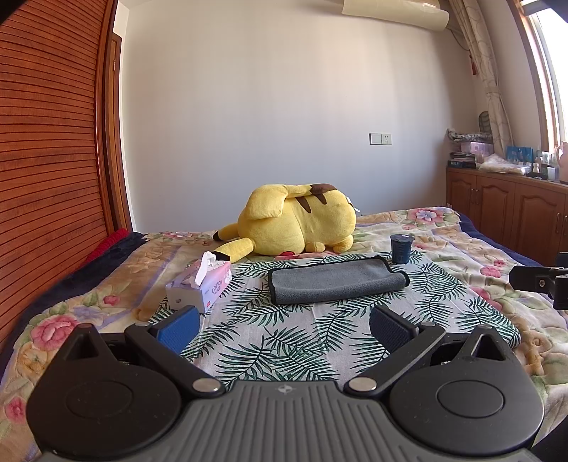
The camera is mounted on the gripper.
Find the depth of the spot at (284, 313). 47.1 cm
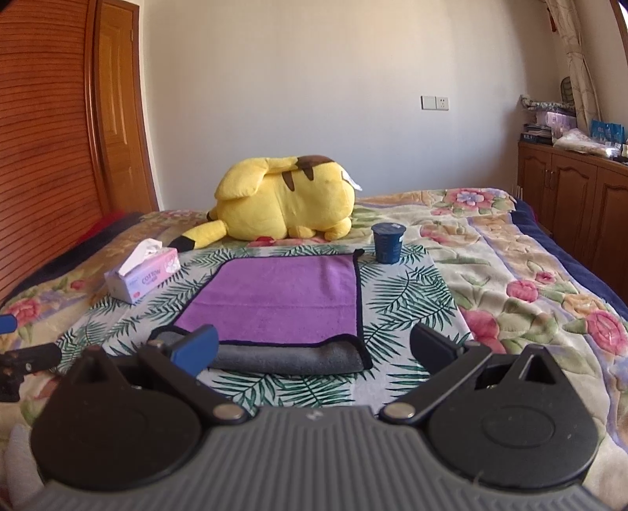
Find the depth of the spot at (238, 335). 38.0 cm
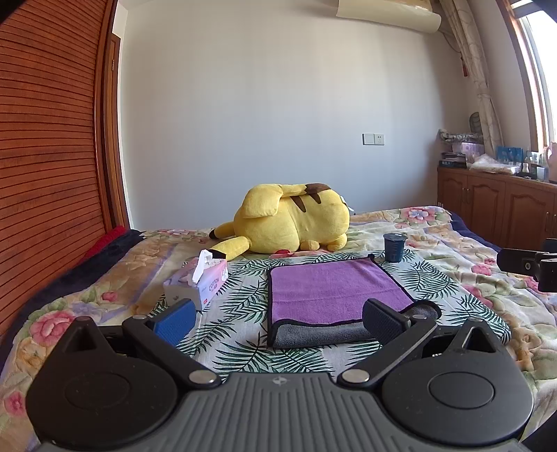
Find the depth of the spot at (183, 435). 3.8 cm
